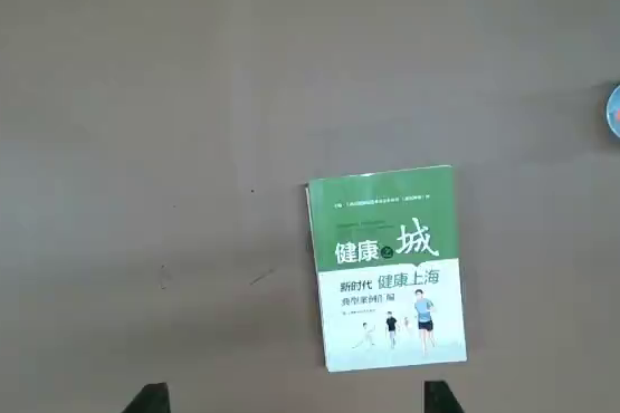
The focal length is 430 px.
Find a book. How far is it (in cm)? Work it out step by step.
Location: (383, 228)
Opposite edges: (379, 173), (395, 365)
Apparent size = √((395 − 379)² + (365 − 173)²) = 193 px
Physical size ≈ 23.8 cm
Distance = focal length × physical size ÷ apparent size = 430 × 23.8 ÷ 193 = 53.0 cm
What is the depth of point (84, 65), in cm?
55.0
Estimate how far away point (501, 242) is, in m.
0.567
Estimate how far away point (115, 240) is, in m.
0.566
